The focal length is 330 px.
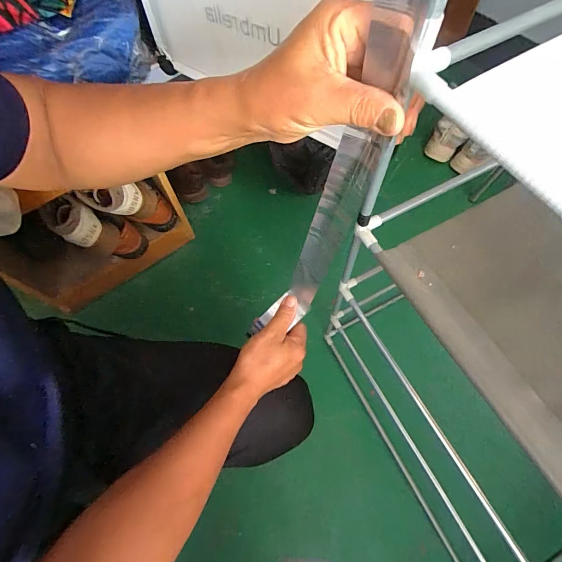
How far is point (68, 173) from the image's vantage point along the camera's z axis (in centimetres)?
32.9

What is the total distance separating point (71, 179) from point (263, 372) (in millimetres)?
290

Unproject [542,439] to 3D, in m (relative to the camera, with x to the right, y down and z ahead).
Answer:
(0.200, 0.121, 0.256)

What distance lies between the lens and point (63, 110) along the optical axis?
0.966 ft

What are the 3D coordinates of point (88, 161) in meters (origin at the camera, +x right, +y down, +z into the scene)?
(-0.183, -0.113, 0.317)

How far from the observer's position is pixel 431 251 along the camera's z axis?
33.4 cm

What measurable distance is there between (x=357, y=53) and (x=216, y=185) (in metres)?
0.869

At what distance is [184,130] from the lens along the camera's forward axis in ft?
0.924

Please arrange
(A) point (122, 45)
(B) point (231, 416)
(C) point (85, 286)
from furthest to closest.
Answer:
1. (C) point (85, 286)
2. (A) point (122, 45)
3. (B) point (231, 416)

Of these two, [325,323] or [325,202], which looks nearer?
[325,202]

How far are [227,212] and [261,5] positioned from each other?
2.304 feet

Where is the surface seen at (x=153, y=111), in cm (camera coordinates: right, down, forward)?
(-10.7, -14.2, 28.0)

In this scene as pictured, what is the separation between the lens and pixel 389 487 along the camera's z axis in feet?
2.303

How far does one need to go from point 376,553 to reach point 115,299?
2.761 feet

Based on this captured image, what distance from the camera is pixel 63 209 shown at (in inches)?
28.60

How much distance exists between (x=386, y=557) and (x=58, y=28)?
1036mm

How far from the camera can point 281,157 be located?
90.2cm

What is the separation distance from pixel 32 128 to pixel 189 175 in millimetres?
691

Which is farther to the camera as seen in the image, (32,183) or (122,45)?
(122,45)

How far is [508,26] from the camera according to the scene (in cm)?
19.6

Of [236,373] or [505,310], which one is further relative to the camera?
[236,373]

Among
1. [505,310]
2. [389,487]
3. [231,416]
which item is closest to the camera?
[505,310]

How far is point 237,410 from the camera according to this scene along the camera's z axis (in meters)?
0.367
